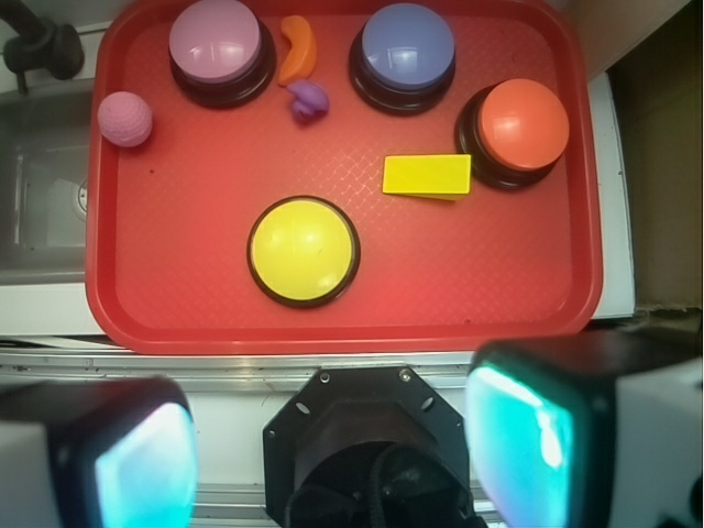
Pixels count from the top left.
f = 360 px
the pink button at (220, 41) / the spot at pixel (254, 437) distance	304 mm.
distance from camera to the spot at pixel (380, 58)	263 mm.
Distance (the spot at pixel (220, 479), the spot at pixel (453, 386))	198 mm.
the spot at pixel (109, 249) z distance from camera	284 mm.
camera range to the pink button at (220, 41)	262 mm.
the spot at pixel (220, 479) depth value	280 mm.
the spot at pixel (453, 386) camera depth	280 mm.
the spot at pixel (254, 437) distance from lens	281 mm.
